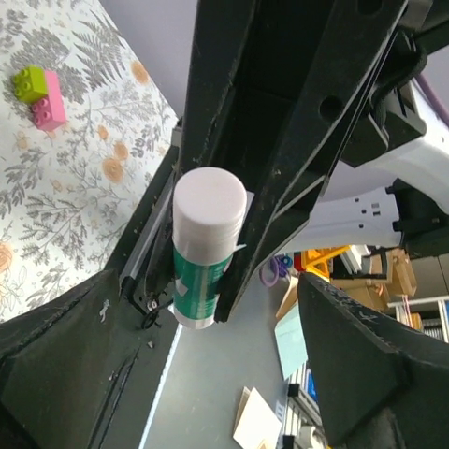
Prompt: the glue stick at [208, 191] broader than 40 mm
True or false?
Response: false

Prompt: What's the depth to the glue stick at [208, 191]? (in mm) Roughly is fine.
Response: 108

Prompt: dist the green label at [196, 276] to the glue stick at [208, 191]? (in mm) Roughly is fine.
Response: 31

